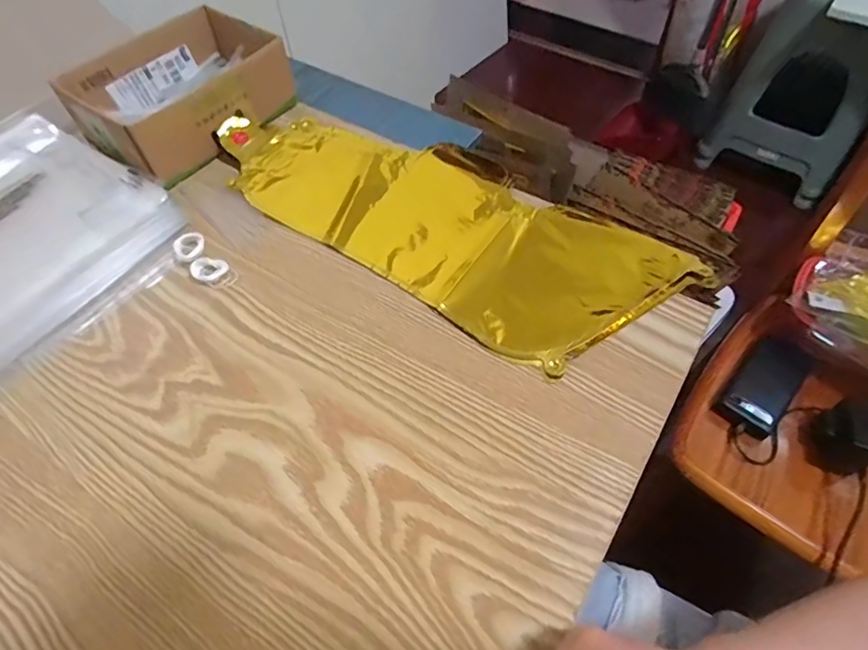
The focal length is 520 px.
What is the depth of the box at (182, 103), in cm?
53.0
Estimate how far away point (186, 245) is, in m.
0.45
